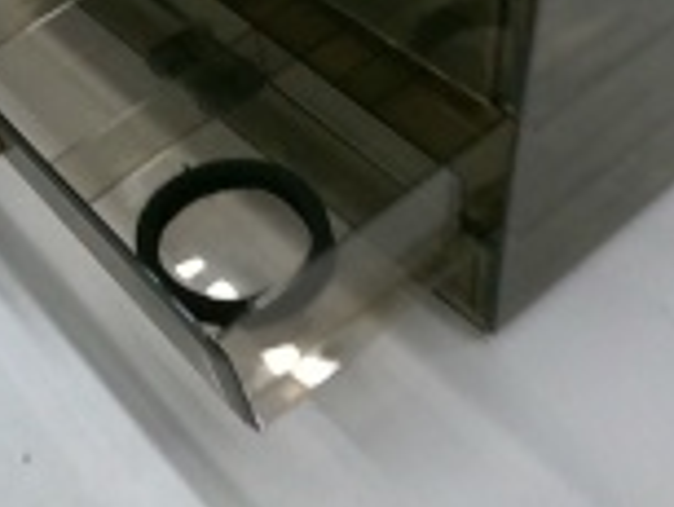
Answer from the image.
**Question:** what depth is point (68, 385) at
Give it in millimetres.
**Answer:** 246

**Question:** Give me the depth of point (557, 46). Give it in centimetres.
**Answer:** 17.6

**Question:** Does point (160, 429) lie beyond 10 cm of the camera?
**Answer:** yes

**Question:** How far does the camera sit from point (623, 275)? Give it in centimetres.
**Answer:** 25.4

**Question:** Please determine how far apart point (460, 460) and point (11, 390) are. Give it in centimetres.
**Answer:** 11.7

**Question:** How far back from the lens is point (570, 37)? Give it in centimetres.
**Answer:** 17.9

